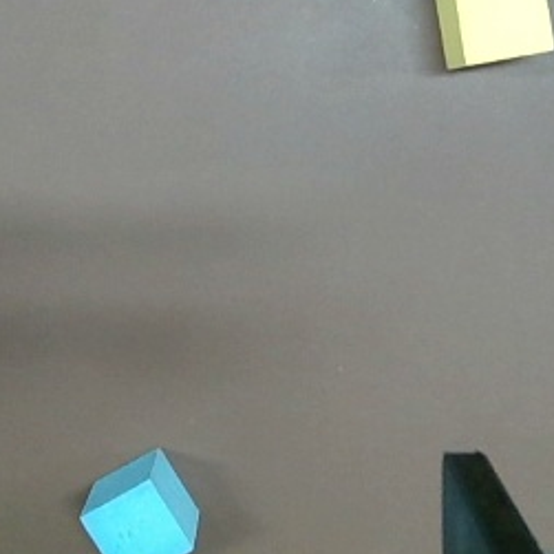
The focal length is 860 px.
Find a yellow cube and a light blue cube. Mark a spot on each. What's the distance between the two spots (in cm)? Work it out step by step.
Yellow cube: at (493, 14), depth ≈ 55.0 cm
Light blue cube: at (140, 517), depth ≈ 59.6 cm
Difference in the image plane ≈ 41.7 cm
Depth difference = 59.6 − 55.0 = 4.6 cm
Total distance = √(difference in the image plane² + depth difference²) = √(41.7² + 4.6²) = 42.0 cm
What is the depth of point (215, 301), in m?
0.640
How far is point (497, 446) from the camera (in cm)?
64.1
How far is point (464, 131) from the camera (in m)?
0.623
